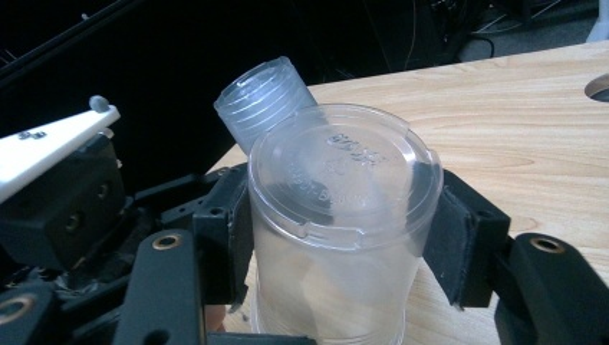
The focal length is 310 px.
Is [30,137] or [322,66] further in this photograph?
[322,66]

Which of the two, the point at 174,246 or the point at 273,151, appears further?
the point at 273,151

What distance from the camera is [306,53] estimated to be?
1.53 meters

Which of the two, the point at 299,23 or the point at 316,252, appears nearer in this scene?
the point at 316,252

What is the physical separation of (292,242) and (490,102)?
34.7 centimetres

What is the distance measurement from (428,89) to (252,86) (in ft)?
1.10

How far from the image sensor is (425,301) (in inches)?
8.77

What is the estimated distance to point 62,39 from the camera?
0.84 metres

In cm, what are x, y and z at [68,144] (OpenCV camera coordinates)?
(-8.6, -1.0, 11.3)

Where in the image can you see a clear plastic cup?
[345,178]

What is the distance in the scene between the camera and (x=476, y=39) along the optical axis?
1.67 m

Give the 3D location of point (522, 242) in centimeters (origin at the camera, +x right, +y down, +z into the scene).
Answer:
(4.9, 1.6, 7.0)

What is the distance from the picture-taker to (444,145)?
33.0 centimetres

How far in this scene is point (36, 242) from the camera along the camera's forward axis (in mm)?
112

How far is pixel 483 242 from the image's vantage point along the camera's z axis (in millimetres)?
75

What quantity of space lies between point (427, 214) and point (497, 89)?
13.51 inches

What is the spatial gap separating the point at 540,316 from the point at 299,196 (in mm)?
59

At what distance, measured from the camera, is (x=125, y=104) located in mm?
984
